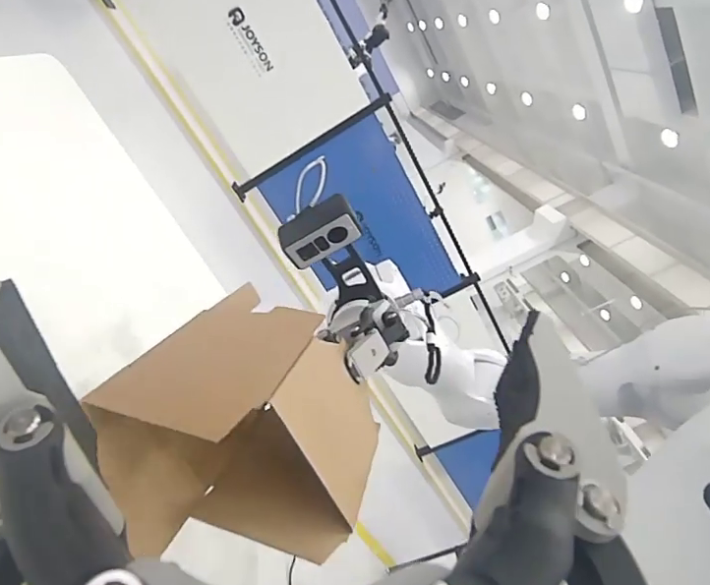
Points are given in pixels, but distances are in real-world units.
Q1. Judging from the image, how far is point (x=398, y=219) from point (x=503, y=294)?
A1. 372cm

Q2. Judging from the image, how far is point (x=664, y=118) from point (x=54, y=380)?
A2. 678cm

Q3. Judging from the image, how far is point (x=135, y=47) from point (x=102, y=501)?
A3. 326cm

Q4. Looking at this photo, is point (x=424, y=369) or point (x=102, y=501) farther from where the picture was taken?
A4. point (x=424, y=369)

